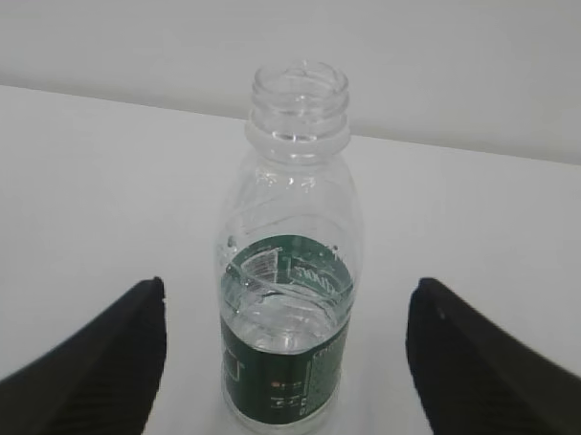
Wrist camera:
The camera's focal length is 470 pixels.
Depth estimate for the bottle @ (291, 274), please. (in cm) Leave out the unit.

17.6

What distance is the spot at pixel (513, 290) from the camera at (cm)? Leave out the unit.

31.4

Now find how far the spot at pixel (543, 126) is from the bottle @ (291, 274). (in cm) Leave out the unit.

36.8

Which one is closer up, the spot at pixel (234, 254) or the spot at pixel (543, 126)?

spot at pixel (234, 254)

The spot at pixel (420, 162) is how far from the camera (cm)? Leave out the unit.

42.7

